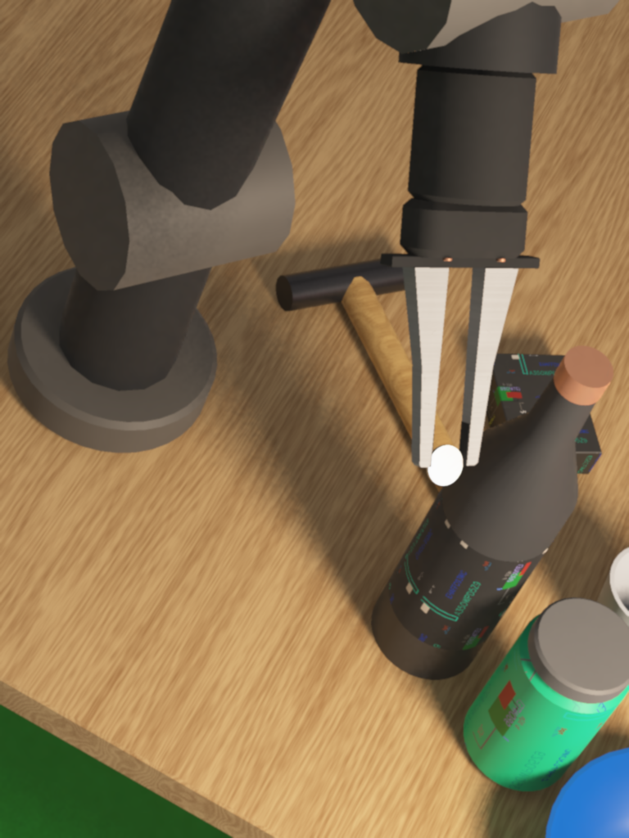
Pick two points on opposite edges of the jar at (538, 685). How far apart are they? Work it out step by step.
True span ≈ 7.3 cm
Endpoints: (502, 660), (599, 728)
Apparent span = √((599 − 502)² + (728 − 660)²) = 118 px
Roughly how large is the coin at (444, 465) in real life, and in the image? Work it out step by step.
True span ≈ 2.2 cm
Endpoints: (438, 483), (452, 446)
Apparent span = √((452 − 438)² + (483 − 446)²) = 40 px
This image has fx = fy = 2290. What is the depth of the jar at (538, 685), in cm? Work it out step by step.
Distance = focal length × true span ÷ apparent span = 2290 × 7.3 ÷ 118 = 141.7 cm
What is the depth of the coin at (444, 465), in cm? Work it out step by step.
Distance = focal length × true span ÷ apparent span = 2290 × 2.2 ÷ 40 = 126.0 cm
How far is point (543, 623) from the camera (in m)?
1.404
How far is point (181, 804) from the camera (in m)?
1.442
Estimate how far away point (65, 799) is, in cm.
209.4
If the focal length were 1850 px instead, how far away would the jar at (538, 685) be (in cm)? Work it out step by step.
Distance = focal length × true span ÷ apparent span = 1850 × 7.3 ÷ 118 = 114.4 cm
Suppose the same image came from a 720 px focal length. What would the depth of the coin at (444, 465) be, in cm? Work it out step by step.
Distance = focal length × true span ÷ apparent span = 720 × 2.2 ÷ 40 = 39.6 cm
